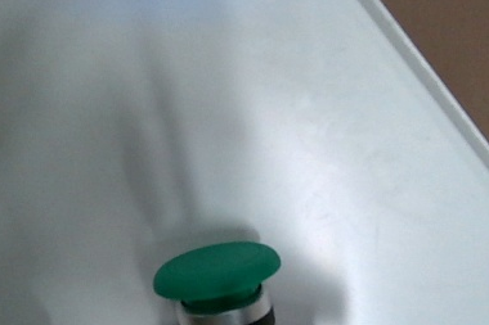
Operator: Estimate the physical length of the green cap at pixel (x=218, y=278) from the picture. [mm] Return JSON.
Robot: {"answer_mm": 37}
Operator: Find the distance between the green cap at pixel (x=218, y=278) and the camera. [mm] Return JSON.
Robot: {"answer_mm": 143}
